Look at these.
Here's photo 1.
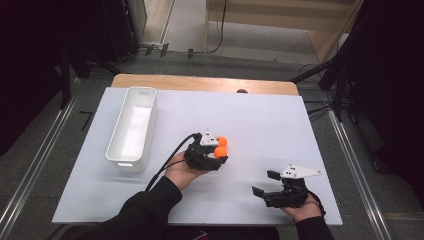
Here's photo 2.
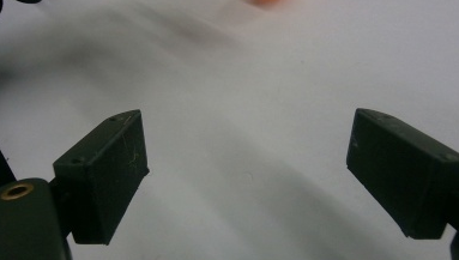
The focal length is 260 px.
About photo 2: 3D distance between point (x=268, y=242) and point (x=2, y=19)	0.406 m
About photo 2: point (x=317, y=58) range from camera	0.178 m
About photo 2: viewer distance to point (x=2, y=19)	0.319 m
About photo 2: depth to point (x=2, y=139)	0.204 m
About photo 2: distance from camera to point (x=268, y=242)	0.126 m
